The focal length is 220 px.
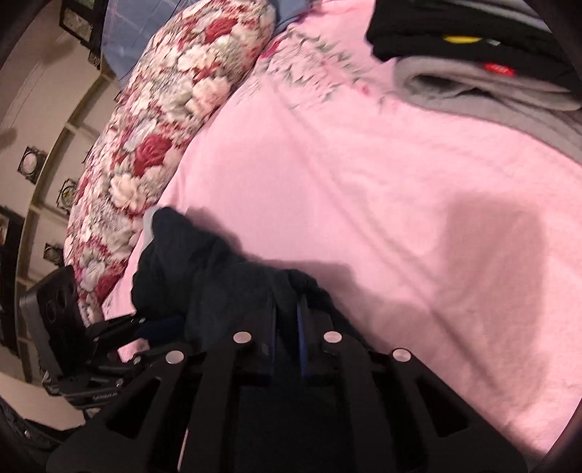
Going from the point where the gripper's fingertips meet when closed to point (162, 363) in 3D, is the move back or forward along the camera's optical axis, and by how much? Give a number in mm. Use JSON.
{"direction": "back", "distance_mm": 69}

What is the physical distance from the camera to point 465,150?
0.386 feet

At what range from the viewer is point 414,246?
12.5 centimetres

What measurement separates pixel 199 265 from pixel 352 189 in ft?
0.469

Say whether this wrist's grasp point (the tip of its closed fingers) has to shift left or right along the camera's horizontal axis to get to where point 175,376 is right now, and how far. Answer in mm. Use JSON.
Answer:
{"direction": "left", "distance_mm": 37}

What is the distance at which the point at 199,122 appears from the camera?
332 millimetres

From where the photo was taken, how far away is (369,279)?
5.32 inches

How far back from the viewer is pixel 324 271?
15.5 centimetres

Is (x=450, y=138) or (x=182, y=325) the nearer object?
(x=450, y=138)

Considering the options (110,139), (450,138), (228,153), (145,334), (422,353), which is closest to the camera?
(422,353)

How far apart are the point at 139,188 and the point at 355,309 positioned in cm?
36.9

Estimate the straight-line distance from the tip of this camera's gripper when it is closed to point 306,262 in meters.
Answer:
0.042

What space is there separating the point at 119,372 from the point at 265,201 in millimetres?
201

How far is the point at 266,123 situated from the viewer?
0.252m

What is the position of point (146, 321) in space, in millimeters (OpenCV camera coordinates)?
(-148, 87, 187)

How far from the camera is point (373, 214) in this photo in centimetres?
14.7

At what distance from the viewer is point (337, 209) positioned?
165 mm

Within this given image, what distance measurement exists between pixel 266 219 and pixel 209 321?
0.331 ft

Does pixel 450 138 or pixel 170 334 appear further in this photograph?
pixel 170 334

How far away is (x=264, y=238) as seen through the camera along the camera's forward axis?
196mm

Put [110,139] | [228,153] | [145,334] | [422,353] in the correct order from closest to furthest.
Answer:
[422,353] → [145,334] → [228,153] → [110,139]

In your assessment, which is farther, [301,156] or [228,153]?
[228,153]

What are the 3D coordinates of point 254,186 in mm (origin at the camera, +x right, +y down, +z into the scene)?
(-36, -53, 226)

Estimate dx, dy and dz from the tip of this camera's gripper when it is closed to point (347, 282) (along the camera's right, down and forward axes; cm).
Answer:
(3.8, -0.7, 1.4)

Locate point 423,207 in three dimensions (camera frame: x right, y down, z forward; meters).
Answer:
(0.089, -0.020, 0.128)

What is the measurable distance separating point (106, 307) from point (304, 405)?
41.6cm

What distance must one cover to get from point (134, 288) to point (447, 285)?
0.292 meters
